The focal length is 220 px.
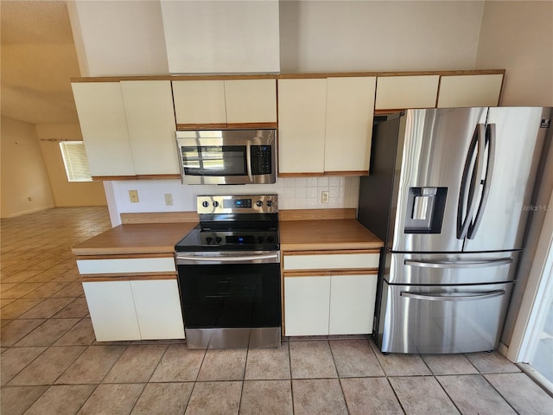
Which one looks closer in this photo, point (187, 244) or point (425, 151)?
point (425, 151)

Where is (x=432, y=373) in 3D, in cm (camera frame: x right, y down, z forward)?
(108, 115, 154)

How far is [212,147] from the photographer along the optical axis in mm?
1665

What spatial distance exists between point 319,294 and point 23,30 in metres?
4.13

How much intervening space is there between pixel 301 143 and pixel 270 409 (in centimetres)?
176

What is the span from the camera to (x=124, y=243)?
1611mm

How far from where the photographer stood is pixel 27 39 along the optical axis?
2.63 m

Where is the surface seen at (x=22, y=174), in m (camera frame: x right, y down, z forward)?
(-7.17, -0.94, 6.26)

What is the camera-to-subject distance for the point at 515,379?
148 cm

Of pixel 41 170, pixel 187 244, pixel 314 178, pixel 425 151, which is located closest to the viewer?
pixel 425 151

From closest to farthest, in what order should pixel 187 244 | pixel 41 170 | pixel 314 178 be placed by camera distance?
pixel 187 244 → pixel 314 178 → pixel 41 170

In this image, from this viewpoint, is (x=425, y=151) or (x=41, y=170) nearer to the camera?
(x=425, y=151)

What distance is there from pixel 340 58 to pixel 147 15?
1601 mm

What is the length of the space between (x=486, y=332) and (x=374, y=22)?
2547 mm

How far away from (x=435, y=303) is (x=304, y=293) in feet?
2.95

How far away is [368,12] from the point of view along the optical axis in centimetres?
181

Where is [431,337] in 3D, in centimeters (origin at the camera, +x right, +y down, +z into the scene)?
(112, 94, 159)

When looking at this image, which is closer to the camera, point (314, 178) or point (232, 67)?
point (232, 67)

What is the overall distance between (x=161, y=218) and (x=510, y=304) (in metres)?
2.88

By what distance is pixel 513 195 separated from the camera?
135 cm

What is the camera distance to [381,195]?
1588mm

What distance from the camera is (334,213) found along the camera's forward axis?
211 cm

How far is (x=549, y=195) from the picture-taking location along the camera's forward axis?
134 cm
